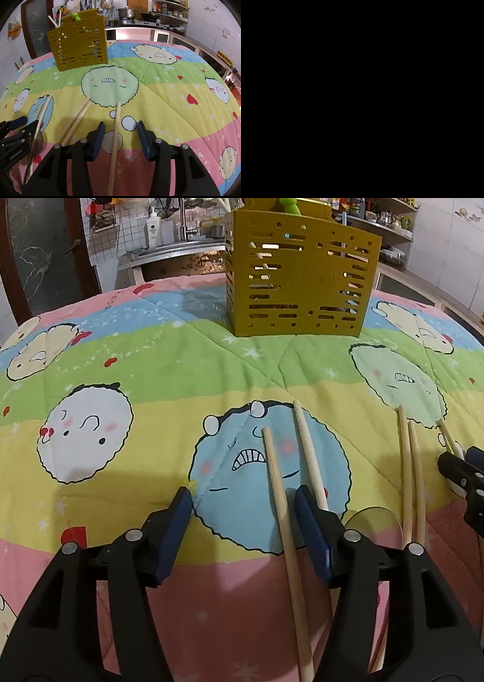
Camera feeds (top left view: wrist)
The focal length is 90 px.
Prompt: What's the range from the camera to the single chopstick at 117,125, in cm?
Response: 12.2 cm

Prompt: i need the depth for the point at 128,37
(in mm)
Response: 1019 mm

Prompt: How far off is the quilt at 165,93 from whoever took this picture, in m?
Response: 0.151 m

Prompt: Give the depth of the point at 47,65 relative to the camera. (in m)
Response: 0.253 m

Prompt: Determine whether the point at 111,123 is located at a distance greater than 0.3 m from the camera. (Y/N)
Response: N

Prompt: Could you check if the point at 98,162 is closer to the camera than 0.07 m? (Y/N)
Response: N

